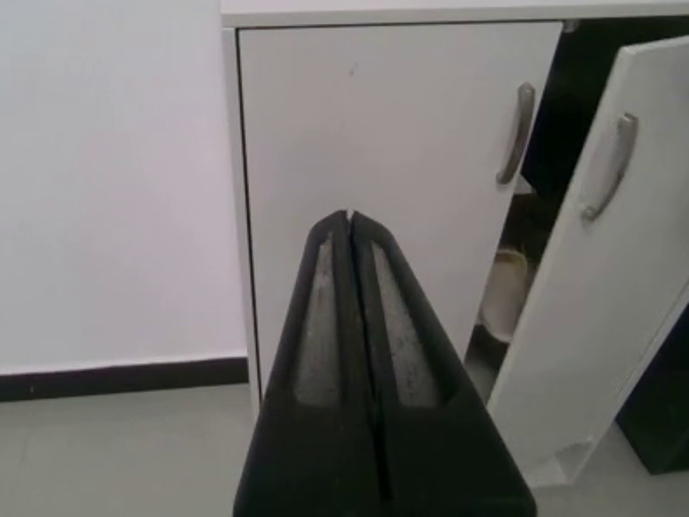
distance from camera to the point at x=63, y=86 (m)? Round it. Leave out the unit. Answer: 0.66
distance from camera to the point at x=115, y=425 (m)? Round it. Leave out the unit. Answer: 0.98
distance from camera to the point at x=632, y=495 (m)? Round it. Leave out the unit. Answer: 1.01
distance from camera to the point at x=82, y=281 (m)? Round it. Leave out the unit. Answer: 0.86
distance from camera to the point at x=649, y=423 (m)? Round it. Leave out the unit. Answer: 0.97
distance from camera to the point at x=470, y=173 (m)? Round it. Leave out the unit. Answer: 0.52
